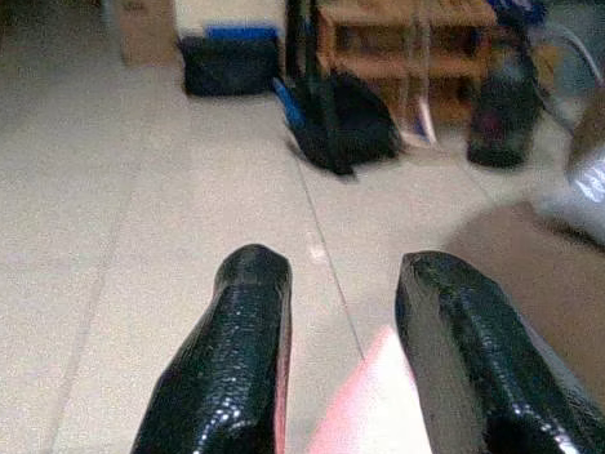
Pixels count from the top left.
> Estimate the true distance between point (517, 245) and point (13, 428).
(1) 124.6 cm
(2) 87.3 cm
2
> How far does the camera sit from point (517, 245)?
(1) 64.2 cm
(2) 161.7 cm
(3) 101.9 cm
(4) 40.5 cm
1
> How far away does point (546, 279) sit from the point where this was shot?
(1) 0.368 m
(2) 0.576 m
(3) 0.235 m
2
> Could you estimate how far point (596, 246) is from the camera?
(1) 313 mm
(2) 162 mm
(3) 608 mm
3
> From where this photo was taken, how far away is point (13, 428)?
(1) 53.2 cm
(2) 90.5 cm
2
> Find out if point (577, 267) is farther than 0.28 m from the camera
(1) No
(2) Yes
2
